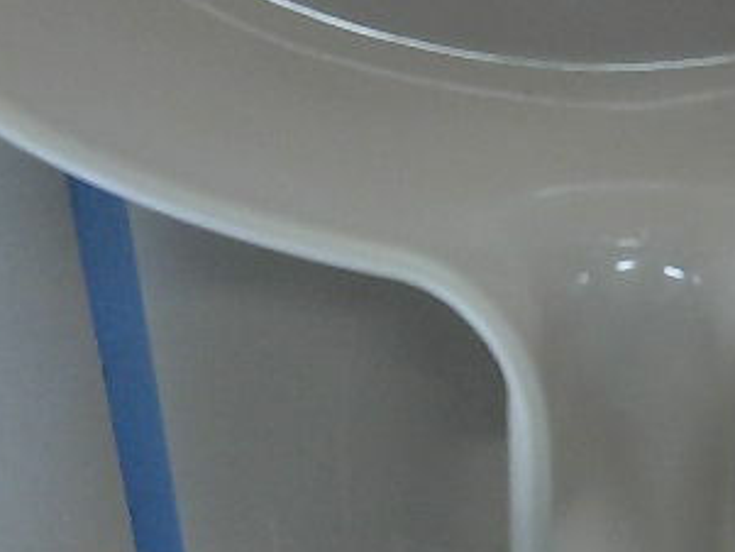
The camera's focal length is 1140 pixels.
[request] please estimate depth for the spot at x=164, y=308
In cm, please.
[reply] 21 cm
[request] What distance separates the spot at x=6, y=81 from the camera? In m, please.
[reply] 0.15 m
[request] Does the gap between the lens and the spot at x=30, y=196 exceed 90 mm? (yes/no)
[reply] Yes
